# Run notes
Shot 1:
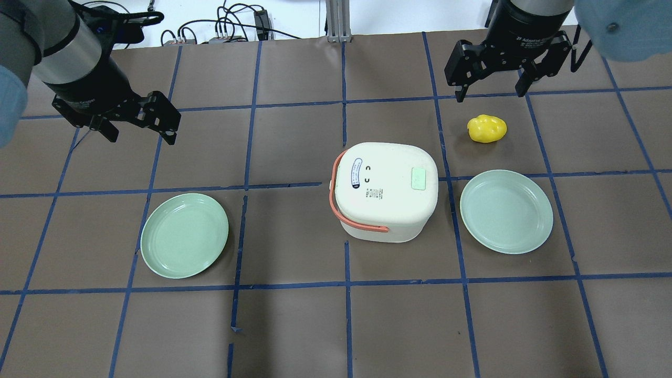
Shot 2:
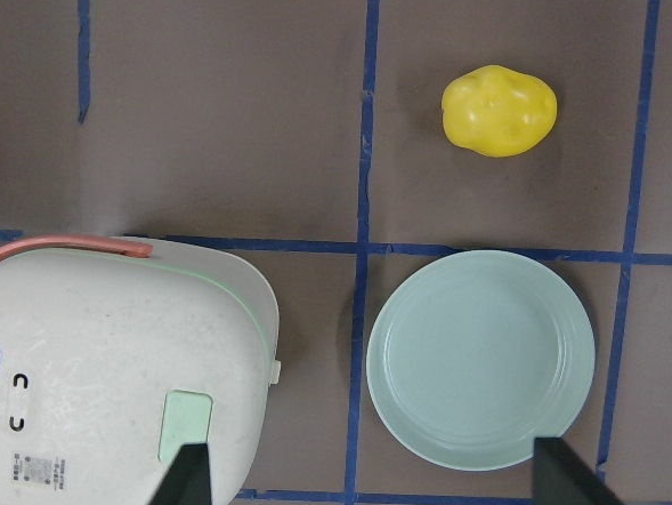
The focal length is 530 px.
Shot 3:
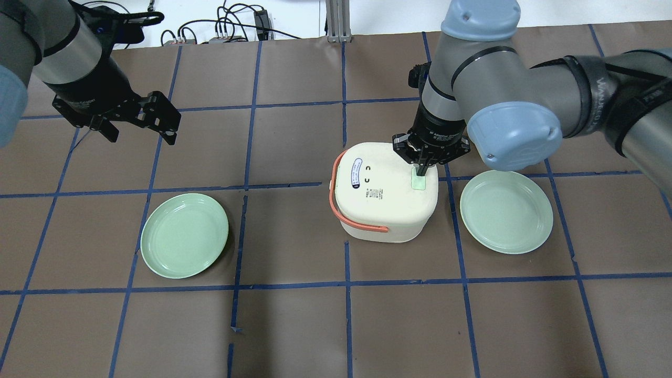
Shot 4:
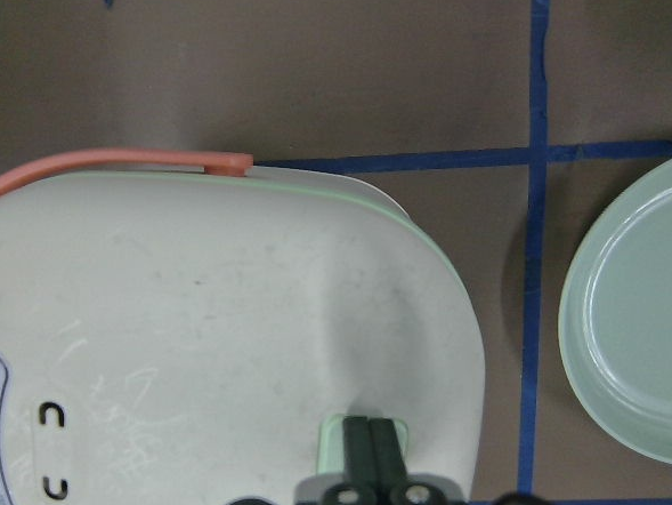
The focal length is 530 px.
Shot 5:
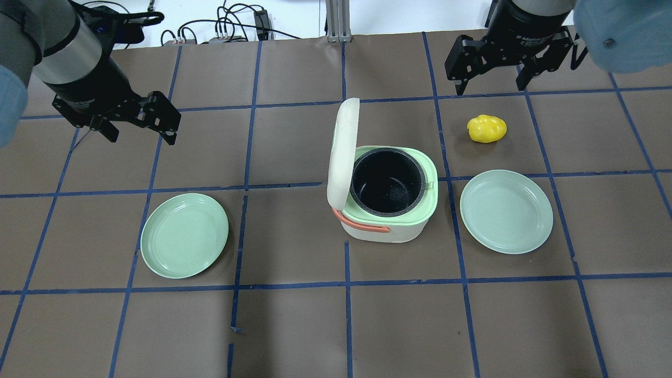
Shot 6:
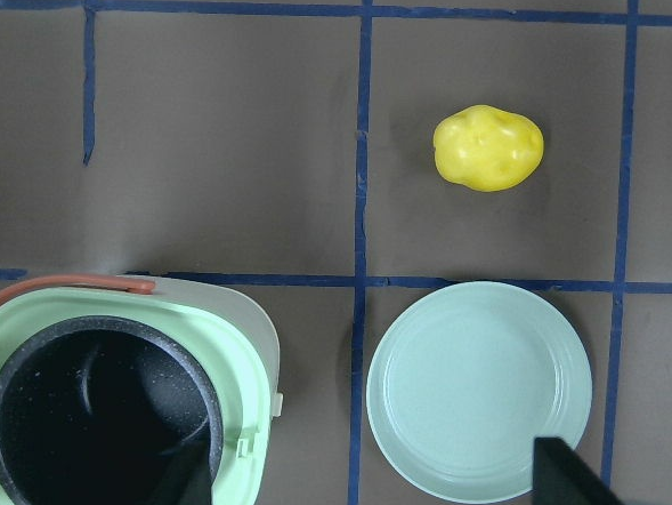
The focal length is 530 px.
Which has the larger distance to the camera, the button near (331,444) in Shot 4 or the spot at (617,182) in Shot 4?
spot at (617,182) in Shot 4
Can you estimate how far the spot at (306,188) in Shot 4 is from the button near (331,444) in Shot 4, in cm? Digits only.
7.8
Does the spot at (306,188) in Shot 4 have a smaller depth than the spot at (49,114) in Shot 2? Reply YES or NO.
YES
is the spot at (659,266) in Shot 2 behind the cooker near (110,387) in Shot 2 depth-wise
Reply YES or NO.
YES
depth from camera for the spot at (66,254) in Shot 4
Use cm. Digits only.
15.1
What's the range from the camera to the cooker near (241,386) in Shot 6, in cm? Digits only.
30.8
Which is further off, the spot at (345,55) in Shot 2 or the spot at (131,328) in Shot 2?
spot at (345,55) in Shot 2
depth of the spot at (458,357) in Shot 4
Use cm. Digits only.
15.8
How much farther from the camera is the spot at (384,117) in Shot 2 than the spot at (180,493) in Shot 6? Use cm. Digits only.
34.0
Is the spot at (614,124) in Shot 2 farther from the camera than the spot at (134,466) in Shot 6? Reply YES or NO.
YES
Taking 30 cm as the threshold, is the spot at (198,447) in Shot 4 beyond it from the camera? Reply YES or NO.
NO
